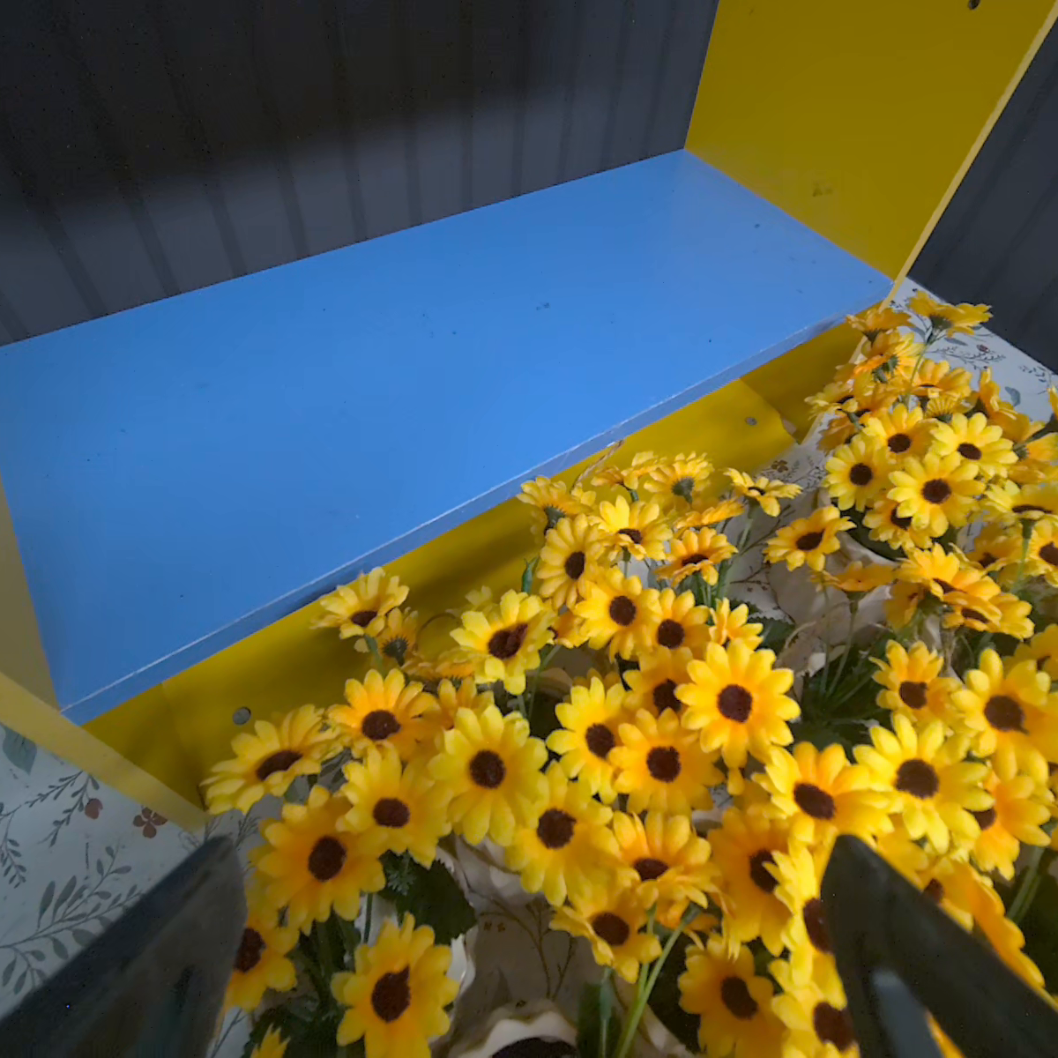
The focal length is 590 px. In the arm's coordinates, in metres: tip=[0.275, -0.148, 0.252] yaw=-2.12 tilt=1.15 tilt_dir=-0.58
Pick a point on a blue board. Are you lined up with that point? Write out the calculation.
Blue board: pixel (221, 428)
Going straight down, the gripper lands at: (497, 977)
Error right in the image ≈ -0.137 m
Error up in the image ≈ 0.185 m
Image right, in the arm's axes = (cos(yaw), sin(yaw)) = (cos(-2.12), sin(-2.12)) = (-0.522, -0.853)
Image up, in the arm's axes = (-sin(yaw), cos(yaw)) = (0.853, -0.522)
Move = error right × image right + error up × image up = -0.137 × (-0.522, -0.853) + 0.185 × (0.853, -0.522) = (0.229, 0.020) m
Target = tip + move = (0.275, -0.148) + (0.229, 0.020) = (0.504, -0.128) m
Distance to move = √(0.229² + 0.020²) = 0.230 m
Lined up (within 0.02 m)? 0.230 ≥ 0.02, so no
